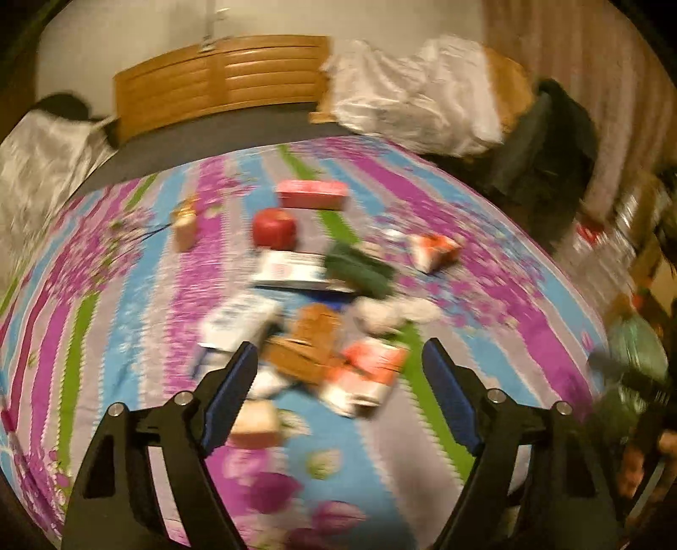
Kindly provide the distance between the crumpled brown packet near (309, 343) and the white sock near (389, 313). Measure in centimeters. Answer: 9.6 cm.
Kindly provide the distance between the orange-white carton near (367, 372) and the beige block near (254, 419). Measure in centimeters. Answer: 11.5 cm.
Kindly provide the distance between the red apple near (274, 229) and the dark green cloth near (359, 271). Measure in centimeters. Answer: 14.7 cm.
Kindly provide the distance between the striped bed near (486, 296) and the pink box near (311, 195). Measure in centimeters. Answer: 35.7 cm.
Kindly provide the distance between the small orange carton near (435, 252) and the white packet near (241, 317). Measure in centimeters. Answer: 27.1 cm.
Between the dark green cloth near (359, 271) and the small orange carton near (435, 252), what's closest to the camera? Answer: The dark green cloth.
